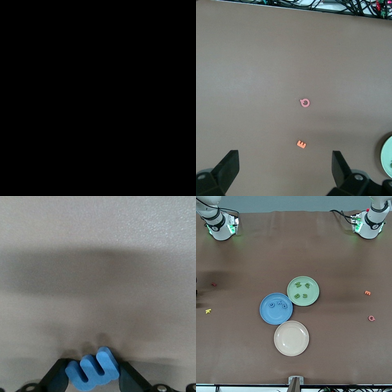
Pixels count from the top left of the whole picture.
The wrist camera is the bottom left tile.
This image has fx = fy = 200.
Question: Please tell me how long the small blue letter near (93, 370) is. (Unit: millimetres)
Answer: About 36 mm, I think.

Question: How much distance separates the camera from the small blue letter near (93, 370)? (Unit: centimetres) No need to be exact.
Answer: It's roughly 14 cm from the lens.

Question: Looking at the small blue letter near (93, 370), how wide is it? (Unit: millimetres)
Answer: 24 mm or so.

